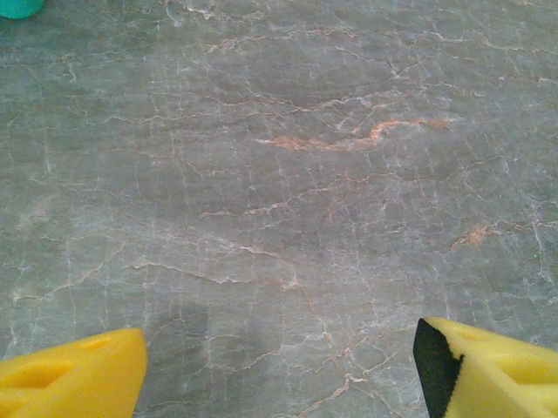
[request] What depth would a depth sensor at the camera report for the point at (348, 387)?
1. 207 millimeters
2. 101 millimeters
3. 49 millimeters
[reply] 1
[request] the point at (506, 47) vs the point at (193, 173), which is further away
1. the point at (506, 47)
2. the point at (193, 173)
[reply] 1
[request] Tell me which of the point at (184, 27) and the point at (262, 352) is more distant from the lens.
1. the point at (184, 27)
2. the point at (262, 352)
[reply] 1
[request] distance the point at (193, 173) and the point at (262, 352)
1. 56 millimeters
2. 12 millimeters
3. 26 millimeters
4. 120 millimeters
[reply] 4
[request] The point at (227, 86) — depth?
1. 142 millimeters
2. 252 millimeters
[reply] 2
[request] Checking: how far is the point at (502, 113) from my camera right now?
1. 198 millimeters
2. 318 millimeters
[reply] 2
